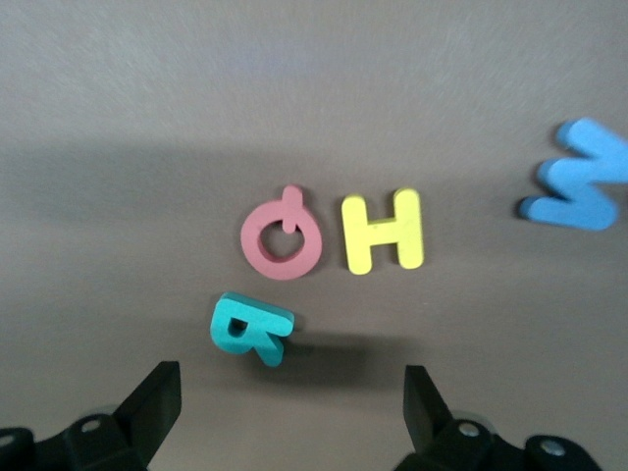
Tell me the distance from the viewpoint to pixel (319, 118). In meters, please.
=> 0.143 m
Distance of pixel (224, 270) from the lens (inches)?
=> 6.4 in
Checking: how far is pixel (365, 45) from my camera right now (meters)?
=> 0.135 m
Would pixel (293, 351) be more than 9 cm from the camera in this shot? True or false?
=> true
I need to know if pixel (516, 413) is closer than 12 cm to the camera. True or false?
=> false
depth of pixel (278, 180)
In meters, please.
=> 0.150 m
